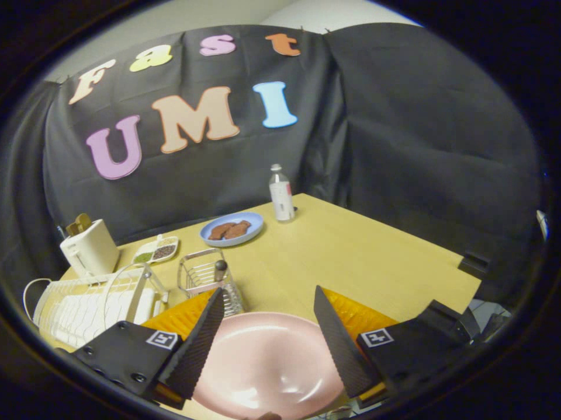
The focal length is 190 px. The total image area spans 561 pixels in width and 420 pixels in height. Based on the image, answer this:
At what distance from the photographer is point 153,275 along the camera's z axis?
0.993 feet

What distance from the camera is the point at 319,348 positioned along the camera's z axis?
0.594 feet

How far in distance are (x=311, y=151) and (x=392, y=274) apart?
85.0 centimetres

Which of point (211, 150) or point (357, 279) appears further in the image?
point (211, 150)

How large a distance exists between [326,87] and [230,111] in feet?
1.961

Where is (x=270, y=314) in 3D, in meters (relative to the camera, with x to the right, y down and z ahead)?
(-0.013, 0.172, 0.235)

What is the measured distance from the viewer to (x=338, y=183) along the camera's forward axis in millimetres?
1087

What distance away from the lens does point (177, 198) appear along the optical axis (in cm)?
80.9

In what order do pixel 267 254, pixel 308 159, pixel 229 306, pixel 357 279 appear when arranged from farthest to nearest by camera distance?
pixel 308 159
pixel 267 254
pixel 357 279
pixel 229 306

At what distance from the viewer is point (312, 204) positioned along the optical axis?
71.2 centimetres

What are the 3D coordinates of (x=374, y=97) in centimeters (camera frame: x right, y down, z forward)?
(49.2, -67.4, 73.6)

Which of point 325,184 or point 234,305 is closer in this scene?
point 234,305

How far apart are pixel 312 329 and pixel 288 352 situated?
1.98 inches

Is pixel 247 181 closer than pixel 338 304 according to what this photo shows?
No

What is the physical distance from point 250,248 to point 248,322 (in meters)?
0.266

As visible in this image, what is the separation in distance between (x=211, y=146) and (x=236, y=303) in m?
0.788

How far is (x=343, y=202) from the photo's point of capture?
114.7 centimetres

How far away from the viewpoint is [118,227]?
0.702 m

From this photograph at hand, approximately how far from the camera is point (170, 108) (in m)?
0.665

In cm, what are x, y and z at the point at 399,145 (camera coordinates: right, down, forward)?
(56.8, -35.7, 73.6)

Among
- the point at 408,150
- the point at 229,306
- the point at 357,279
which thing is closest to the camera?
the point at 229,306

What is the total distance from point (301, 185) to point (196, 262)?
721 mm

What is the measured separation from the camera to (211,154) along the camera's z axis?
82.0 centimetres
